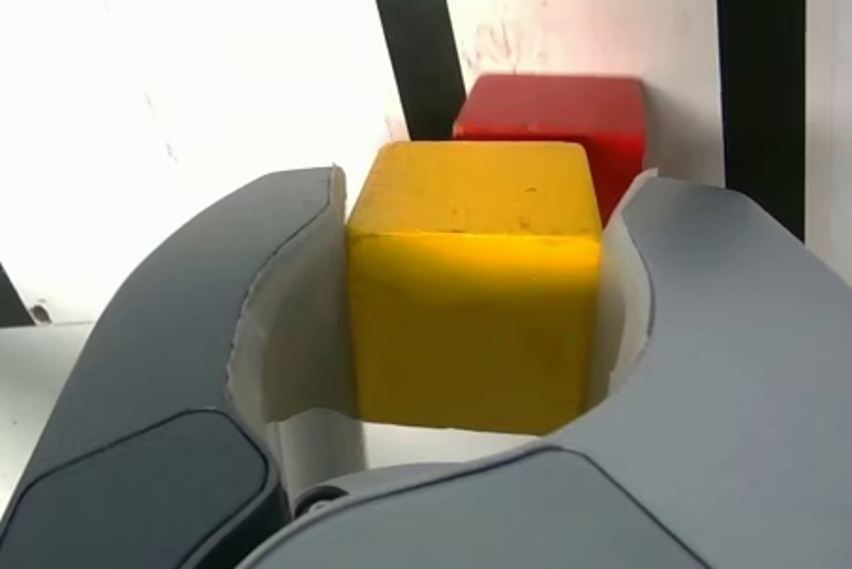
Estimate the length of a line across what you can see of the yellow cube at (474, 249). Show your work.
Actual span ≈ 5.2 cm
Opposite edges: (474, 139), (474, 430)
Span in pixels = 430 − 139 = 291 px
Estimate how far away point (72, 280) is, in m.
0.273
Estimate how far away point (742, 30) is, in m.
0.170
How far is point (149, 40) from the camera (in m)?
0.214
